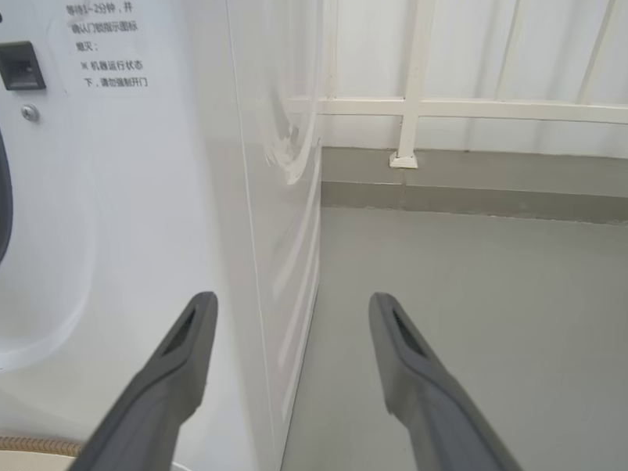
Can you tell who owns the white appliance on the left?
No, I can't tell from the photo.
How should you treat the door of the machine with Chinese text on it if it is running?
Don't force it open; wait until the machine has stopped and the door lock has released.
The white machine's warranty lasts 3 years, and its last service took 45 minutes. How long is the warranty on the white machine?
3 years
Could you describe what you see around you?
On the left is a large white appliance with Chinese text printed on its front. To its right is a plain grey floor leading to a low raised ledge, with a cream-white railing standing behind it. Two dark grey gripper fingers reach in from the bottom of the view.
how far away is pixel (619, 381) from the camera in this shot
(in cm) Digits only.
54.0
